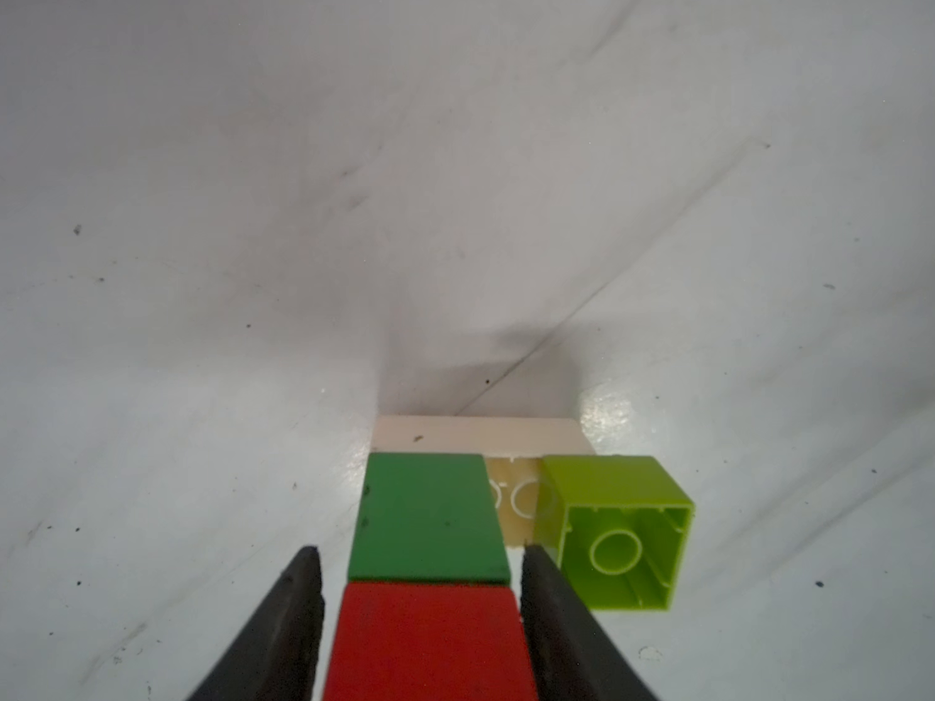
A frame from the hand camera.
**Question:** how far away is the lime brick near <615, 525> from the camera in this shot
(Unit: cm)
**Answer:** about 9.9 cm

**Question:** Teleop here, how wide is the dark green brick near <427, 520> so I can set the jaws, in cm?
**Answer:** about 3.0 cm

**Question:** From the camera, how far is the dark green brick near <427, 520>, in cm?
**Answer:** about 9.0 cm

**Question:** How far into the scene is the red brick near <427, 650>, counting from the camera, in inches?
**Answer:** about 2.6 in

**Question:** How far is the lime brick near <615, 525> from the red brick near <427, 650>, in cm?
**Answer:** about 5.6 cm

